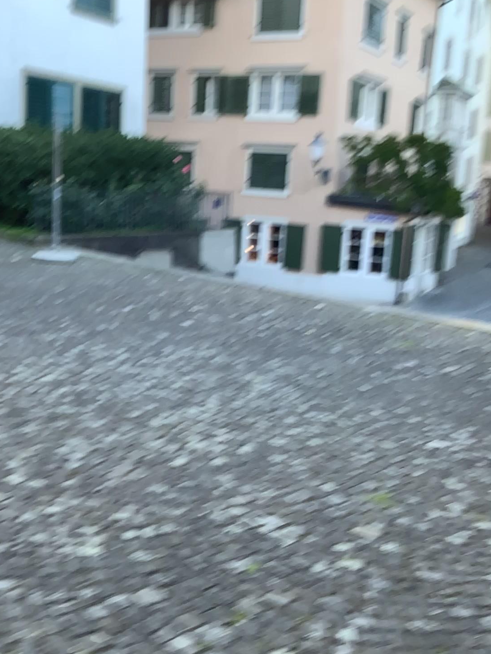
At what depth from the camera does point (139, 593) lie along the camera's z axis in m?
2.37

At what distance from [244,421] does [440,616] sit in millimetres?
2057

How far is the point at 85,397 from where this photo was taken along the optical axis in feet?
14.6

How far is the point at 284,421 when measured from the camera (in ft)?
14.5

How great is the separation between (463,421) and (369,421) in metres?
0.72

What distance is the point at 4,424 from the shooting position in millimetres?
3834

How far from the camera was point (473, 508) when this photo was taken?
11.1 feet

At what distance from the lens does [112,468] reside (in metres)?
3.40

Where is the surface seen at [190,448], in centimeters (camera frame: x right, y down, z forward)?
(-28, 63, 378)

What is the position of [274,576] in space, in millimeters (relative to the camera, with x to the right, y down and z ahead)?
(101, 867, 2572)

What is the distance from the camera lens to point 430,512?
329 centimetres

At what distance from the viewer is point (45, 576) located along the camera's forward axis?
241 cm

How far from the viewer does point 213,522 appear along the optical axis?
9.66 feet

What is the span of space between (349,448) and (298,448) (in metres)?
0.30

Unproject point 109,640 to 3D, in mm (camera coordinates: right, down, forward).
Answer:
(-386, 890, 2113)
